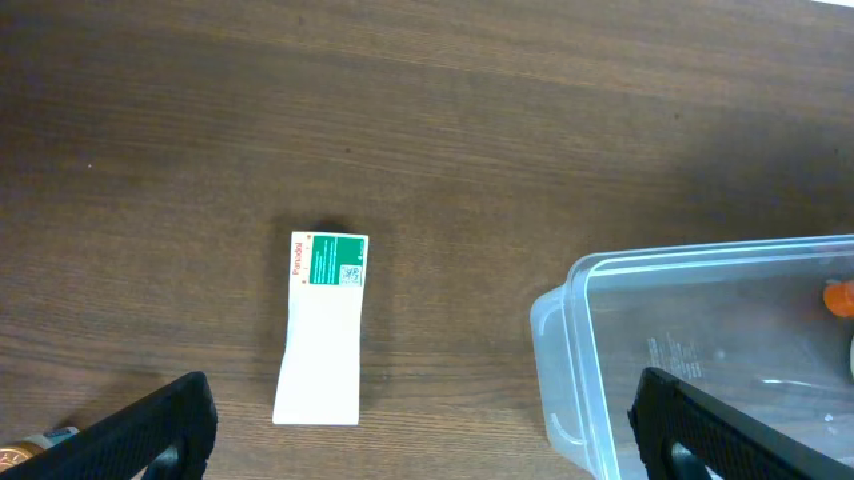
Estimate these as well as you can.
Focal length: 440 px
(1) How far is the green label near column 336, row 251 beyond where the jaws currently end, along the gripper axis? No need to be exact. Don't use digits.
Solution: One hundred eighty-four millimetres.
(2) If the gripper were to line up with the green label near column 336, row 251, would it shift left or right?
Solution: Left.
(3) How far away along the pointing direction is the container near column 707, row 312 from the gripper fingertips? No need to be exact. Don't use digits.
Solution: Two hundred twelve millimetres.
(4) Say whether the container near column 707, row 312 is left of the gripper. (yes/no)
Solution: No.
